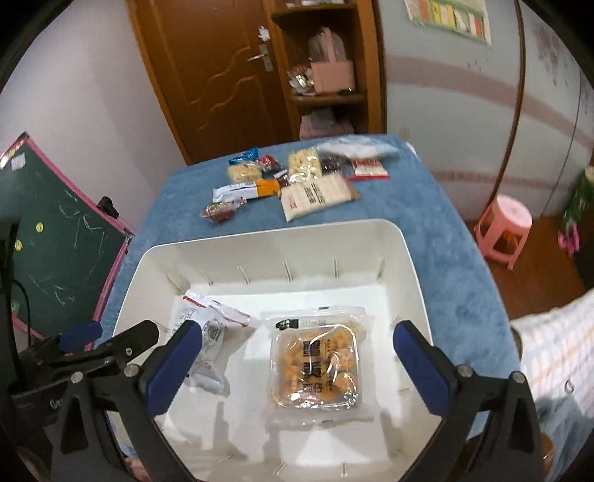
Estimate how far the white bin at (408,267) lies from the beige cracker pack at (316,197) in the physical scene. Round it.
roughly 9 inches
At what distance from the camera does the point at (143,287) appear? Round it.
roughly 9 inches
The point at (130,269) further away than the white bin at (408,267)? Return a boolean.
true
Could you estimate how far the beige cracker pack at (316,197) is from the camera? Round it.
roughly 14 inches
How do the point at (380,413) and the silver-white packet at (208,334) compare, which is closer to the camera?
the point at (380,413)
From this vantage point, how far off is the point at (371,102)? Round it.
roughly 26 inches
The point at (248,112) — depth? Round it.
roughly 49 inches
